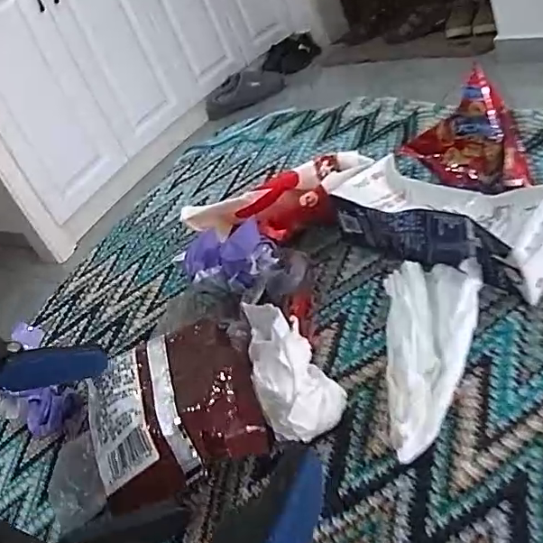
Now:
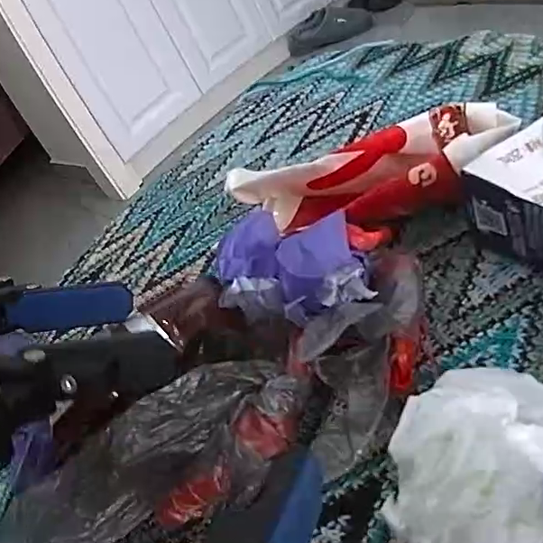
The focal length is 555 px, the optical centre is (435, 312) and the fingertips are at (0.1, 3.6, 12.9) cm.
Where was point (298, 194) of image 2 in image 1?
[229, 222]
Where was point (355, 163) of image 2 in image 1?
[266, 197]
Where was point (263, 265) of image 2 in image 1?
[212, 261]
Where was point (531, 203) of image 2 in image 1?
[371, 208]
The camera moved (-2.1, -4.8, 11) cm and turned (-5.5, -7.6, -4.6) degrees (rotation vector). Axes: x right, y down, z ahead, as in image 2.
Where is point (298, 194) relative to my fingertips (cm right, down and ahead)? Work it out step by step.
Match in image 1: (229, 222)
Lens distortion: too large to triangulate
Depth ≈ 22.4 cm
Right of the camera ≈ -5.8 cm
Down from the camera ≈ -5.0 cm
Offset = (right, down, depth) − fingertips = (-5.8, -5.0, 22.4) − (0.1, 3.6, 12.9) = (-5.9, -8.6, 9.5) cm
If I closed now, would that point be between the fingertips? no
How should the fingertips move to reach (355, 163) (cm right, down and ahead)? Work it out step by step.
Match in image 1: (266, 197)
Lens distortion: too large to triangulate
Depth ≈ 21.7 cm
Right of the camera ≈ -3.2 cm
Down from the camera ≈ -6.0 cm
Offset = (right, down, depth) − fingertips = (-3.2, -6.0, 21.7) − (0.1, 3.6, 12.9) = (-3.3, -9.6, 8.8) cm
If I closed now, would that point be between the fingertips? no
